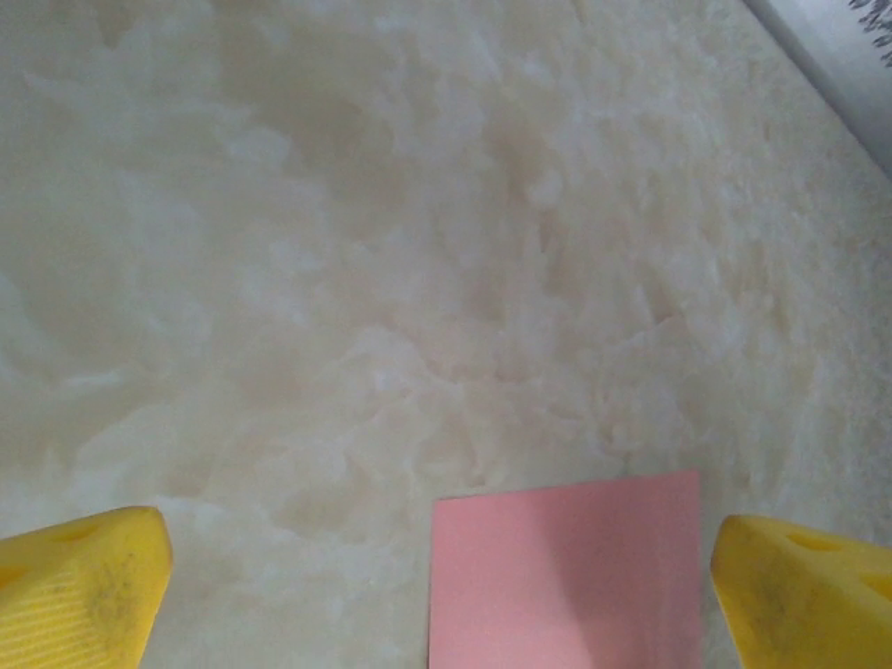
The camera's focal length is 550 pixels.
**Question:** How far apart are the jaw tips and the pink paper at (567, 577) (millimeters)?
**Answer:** 183

